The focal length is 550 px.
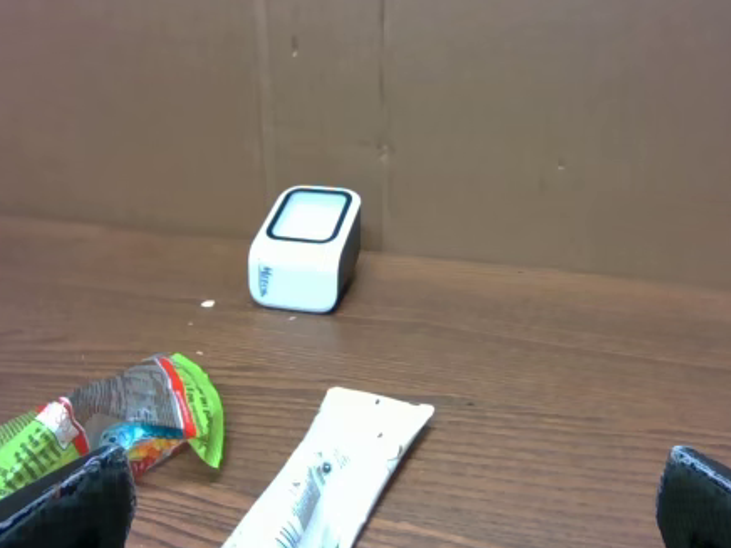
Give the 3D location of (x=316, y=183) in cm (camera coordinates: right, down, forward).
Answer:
(-5.8, -10.8, 65.6)

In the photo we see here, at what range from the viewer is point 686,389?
40.9 centimetres

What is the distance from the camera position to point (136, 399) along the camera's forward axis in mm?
323

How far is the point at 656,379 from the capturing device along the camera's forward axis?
42.1 centimetres

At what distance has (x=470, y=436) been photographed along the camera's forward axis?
369 mm

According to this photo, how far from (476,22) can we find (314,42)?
17.5 cm

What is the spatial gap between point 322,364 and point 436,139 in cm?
28.9

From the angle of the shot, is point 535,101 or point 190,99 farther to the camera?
point 190,99

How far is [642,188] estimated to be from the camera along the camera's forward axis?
555mm

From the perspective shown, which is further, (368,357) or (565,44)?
(565,44)

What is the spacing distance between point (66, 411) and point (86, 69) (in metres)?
0.538

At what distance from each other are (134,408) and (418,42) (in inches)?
17.44

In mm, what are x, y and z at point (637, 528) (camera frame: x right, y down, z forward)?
(153, 143, 296)

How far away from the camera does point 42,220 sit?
2.551 feet

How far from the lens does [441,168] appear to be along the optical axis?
1.989ft

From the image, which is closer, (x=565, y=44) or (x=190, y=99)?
(x=565, y=44)

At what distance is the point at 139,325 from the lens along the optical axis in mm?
511

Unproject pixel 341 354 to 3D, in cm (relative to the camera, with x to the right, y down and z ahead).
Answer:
(-2.0, 6.8, 46.2)

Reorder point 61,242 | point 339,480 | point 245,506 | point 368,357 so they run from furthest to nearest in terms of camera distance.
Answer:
point 61,242, point 368,357, point 245,506, point 339,480

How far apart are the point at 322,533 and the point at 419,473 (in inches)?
3.44

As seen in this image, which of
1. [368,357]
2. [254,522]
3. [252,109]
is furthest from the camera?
[252,109]

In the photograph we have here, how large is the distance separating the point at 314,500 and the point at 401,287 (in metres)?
0.323

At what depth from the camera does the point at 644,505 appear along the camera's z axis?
0.311m
